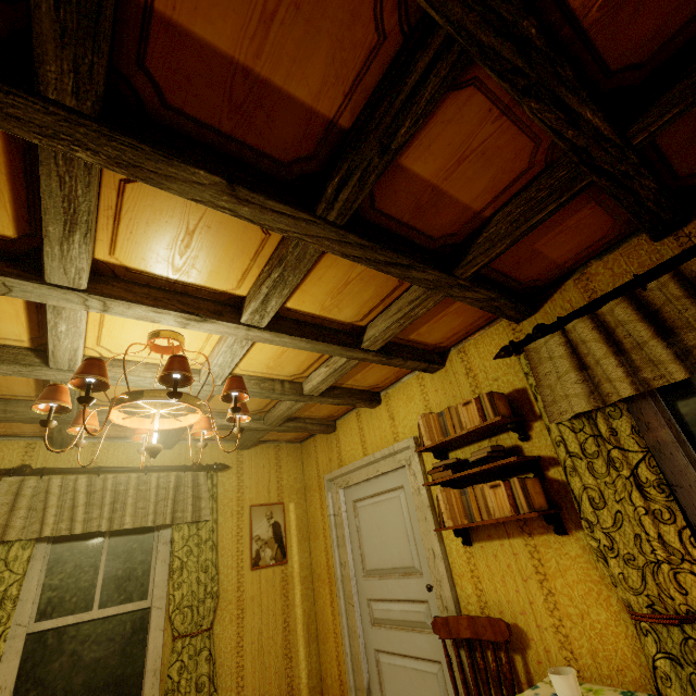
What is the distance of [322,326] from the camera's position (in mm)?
2326

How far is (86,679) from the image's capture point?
2.76m

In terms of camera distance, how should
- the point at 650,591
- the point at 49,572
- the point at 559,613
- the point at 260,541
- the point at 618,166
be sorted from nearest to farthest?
the point at 618,166, the point at 650,591, the point at 559,613, the point at 49,572, the point at 260,541

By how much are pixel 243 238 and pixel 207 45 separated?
0.71m

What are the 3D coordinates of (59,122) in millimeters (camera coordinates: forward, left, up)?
(987, 819, 640)

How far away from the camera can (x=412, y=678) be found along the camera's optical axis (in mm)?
2742

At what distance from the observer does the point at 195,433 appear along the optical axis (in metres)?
2.38

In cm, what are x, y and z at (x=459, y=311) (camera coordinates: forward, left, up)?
(244, -78, 26)

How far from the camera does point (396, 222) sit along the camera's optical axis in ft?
5.42

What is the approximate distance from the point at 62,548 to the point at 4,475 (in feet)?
2.61

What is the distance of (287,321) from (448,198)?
3.76 feet

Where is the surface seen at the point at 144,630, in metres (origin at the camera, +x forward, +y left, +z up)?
(3.07, 1.80, -2.49)

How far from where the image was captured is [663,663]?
1.50 m

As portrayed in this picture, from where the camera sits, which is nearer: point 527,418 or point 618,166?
point 618,166

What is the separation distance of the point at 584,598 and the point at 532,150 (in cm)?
228

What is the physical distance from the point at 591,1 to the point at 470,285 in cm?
116

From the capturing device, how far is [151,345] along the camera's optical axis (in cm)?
202

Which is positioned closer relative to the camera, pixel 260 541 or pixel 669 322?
pixel 669 322

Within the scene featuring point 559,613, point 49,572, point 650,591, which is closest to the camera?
point 650,591

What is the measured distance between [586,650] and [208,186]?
2859 mm

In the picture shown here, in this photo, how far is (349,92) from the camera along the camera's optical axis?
3.76ft

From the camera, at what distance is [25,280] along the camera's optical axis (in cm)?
146

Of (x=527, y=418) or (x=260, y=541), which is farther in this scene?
(x=260, y=541)
